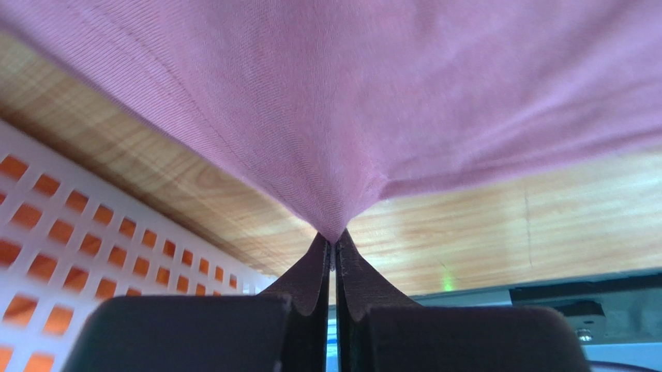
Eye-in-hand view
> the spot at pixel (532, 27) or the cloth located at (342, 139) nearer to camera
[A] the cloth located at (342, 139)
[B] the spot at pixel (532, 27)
[B]
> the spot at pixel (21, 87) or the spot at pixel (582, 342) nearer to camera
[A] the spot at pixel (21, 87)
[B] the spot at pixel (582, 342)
[A]
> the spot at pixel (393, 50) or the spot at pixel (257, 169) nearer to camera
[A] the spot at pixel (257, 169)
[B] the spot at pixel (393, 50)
[B]
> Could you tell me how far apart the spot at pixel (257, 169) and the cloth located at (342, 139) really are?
4 centimetres
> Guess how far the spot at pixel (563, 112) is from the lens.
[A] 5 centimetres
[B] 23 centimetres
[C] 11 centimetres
[C]
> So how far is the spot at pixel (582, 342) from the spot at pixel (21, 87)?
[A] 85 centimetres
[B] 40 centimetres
[B]
